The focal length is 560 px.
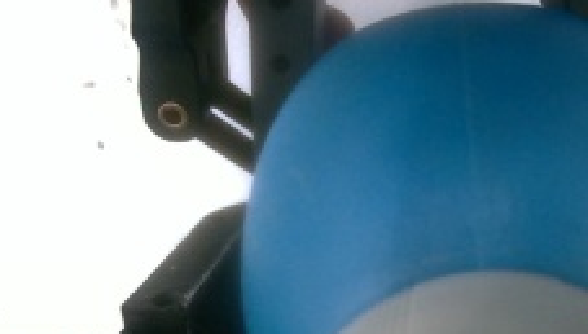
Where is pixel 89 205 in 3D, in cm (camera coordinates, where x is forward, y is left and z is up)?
(34.0, 11.2, -2.3)

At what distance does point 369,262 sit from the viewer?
66mm

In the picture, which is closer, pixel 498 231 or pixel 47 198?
pixel 498 231

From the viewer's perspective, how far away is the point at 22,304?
1.237 ft

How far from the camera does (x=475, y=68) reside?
0.07m

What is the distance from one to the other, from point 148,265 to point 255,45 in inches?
10.40

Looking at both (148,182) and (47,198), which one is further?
(47,198)

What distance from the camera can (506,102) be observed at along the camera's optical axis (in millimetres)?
66

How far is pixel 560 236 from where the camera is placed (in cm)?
5.9

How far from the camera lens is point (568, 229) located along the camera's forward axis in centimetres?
5.9

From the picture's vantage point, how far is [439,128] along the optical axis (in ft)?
0.22

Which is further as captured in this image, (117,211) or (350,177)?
(117,211)

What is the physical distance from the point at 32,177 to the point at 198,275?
297mm

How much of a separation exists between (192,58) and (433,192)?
54mm

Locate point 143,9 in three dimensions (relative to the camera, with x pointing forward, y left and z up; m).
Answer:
(0.099, 0.023, 0.025)

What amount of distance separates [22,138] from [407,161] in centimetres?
31.8

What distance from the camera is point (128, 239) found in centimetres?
33.8
